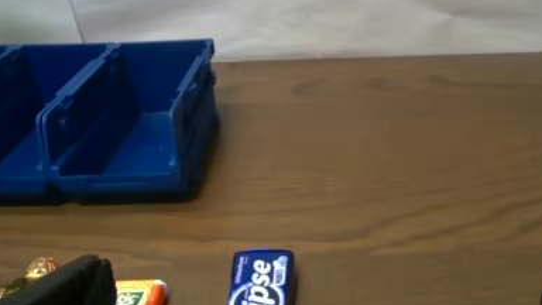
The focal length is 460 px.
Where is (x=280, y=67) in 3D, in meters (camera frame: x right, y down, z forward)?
(0.014, -0.112, 0.603)

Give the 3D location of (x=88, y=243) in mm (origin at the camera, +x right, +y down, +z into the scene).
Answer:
(-132, 66, 365)

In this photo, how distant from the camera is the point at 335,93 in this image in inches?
20.91

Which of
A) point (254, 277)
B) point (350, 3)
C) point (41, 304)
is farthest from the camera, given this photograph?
point (350, 3)

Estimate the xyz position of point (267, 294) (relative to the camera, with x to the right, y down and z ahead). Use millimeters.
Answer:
(-1, 83, 281)

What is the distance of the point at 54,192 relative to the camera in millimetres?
388

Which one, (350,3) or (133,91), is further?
(350,3)

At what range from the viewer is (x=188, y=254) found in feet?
1.131

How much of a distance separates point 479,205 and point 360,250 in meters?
0.107

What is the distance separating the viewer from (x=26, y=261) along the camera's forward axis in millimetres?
356

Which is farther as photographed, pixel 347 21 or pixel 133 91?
pixel 347 21

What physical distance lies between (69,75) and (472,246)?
42.1 centimetres

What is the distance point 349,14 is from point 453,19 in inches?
5.47

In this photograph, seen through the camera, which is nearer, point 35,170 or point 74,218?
point 74,218

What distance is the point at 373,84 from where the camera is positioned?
1.786ft

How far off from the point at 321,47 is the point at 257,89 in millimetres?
119

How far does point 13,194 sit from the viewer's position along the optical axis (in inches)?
15.46

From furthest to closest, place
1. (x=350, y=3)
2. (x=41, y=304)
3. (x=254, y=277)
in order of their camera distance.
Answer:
(x=350, y=3) > (x=254, y=277) > (x=41, y=304)

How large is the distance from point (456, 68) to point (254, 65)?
26.3 centimetres

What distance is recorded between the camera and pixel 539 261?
0.301 metres

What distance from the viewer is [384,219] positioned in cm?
35.3

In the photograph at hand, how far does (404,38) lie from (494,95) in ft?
0.491

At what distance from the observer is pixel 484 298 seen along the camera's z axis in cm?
28.4
